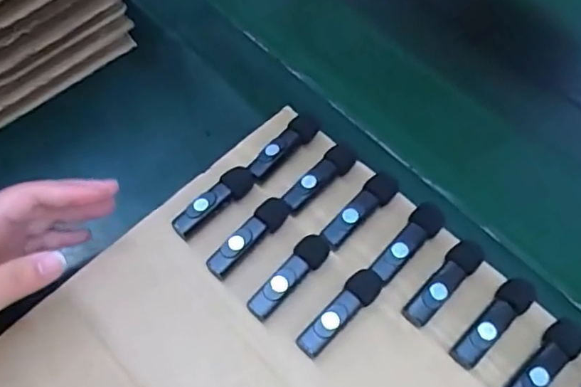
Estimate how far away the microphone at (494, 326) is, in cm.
33.9
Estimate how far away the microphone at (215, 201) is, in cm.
38.2
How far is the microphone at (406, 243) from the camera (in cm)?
36.4
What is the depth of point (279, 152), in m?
0.39
